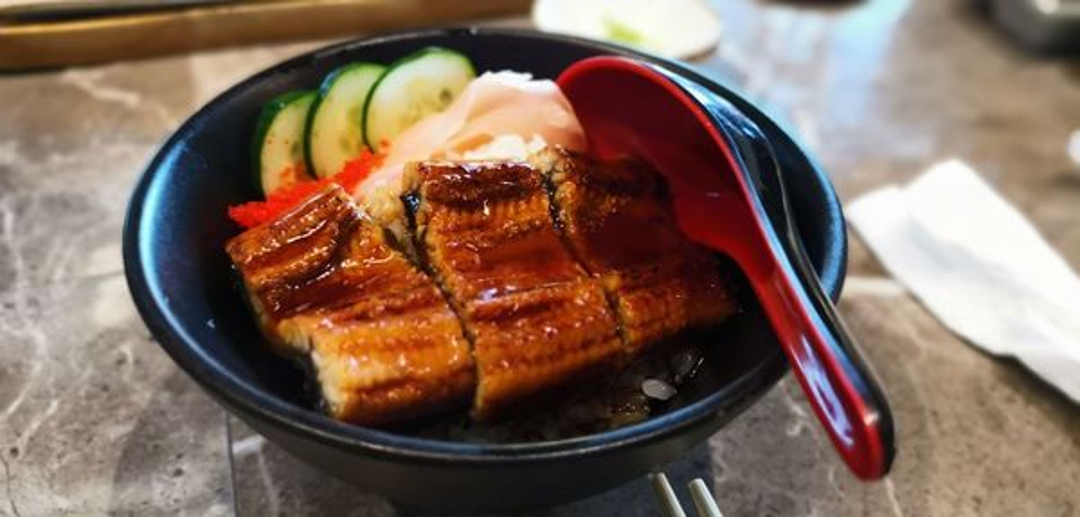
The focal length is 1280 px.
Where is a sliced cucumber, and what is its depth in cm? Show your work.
Location: (339, 117)
Opposite edges: (317, 175), (359, 63)
Span in pixels = sqrt((359 - 317)^2 + (175 - 63)^2) = 120 px
True span ≈ 3.5 cm
Distance = focal length * true span / span in pixels = 1280 * 3.5 / 120 = 37.3 cm
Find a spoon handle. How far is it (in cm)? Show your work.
Location: (828, 366)
Opposite edges: (769, 249), (884, 474)
Span in pixels = sqrt((884 - 769)^2 + (474 - 249)^2) = 253 px
True span ≈ 5.4 cm
Distance = focal length * true span / span in pixels = 1280 * 5.4 / 253 = 27.3 cm
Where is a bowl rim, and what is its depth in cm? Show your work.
Location: (414, 444)
Opposite edges: (134, 298), (836, 292)
Span in pixels = sqrt((836 - 134)^2 + (298 - 292)^2) = 702 px
True span ≈ 15.0 cm
Distance = focal length * true span / span in pixels = 1280 * 15.0 / 702 = 27.4 cm
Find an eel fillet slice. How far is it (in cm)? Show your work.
Location: (512, 281)
Opposite edges: (449, 163), (566, 386)
Span in pixels = sqrt((566 - 449)^2 + (386 - 163)^2) = 252 px
True span ≈ 6.2 cm
Distance = focal length * true span / span in pixels = 1280 * 6.2 / 252 = 31.5 cm
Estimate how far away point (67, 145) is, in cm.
46.9
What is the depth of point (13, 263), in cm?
41.1
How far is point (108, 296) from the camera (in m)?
0.403
